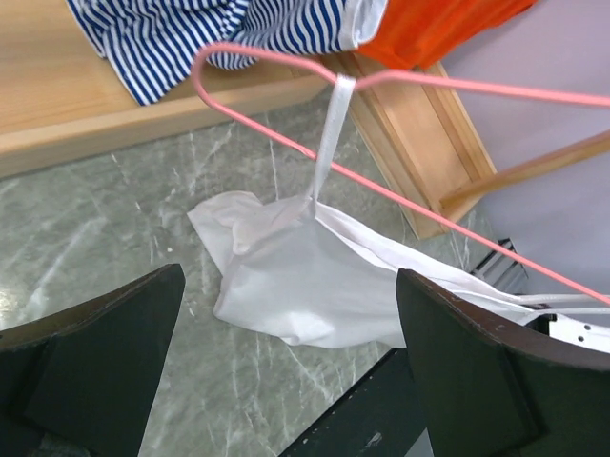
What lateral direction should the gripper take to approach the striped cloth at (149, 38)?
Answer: left
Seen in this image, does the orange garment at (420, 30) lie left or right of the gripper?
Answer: right
